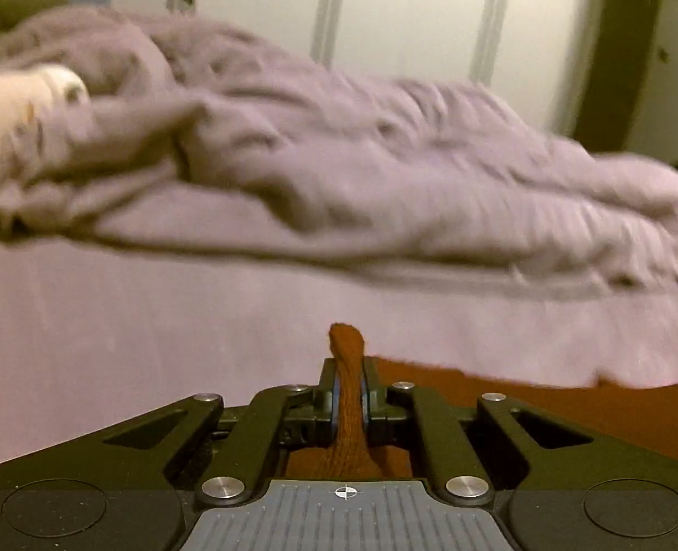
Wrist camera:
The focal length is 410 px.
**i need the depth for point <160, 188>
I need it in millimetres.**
Roughly 502 millimetres from the viewpoint.

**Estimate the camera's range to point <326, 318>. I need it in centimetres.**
Looks like 42.6 centimetres.

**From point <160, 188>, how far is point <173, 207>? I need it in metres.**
Roughly 0.039 metres in a straight line.

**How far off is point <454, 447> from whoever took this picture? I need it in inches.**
Point <454, 447> sits about 2.8 inches away.

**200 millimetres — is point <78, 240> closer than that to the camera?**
No

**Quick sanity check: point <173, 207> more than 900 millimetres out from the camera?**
No

